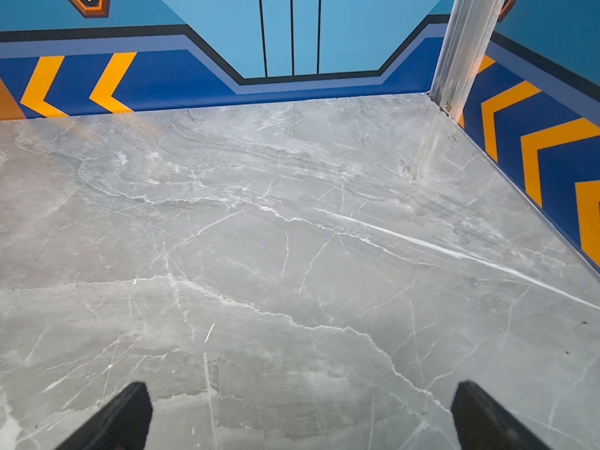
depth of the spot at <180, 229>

Close to 246 millimetres.

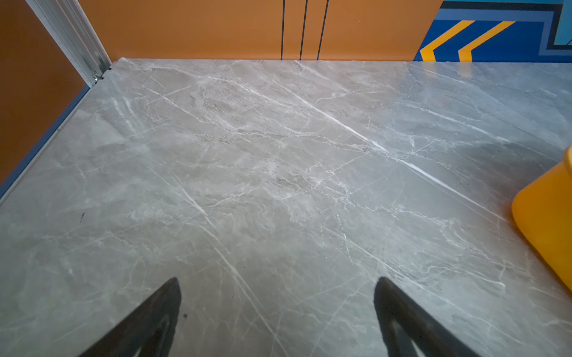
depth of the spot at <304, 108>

Close to 287 millimetres.

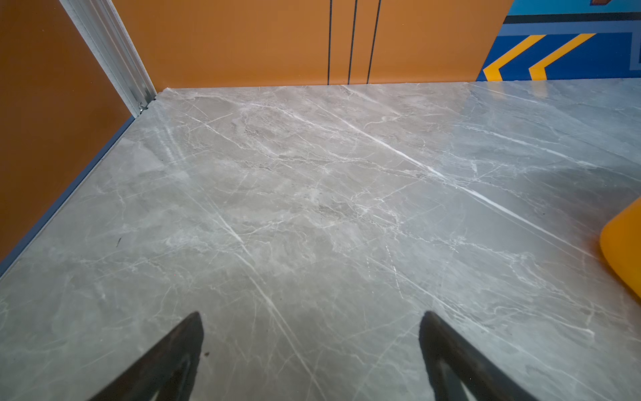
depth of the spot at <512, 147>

Close to 277 millimetres.

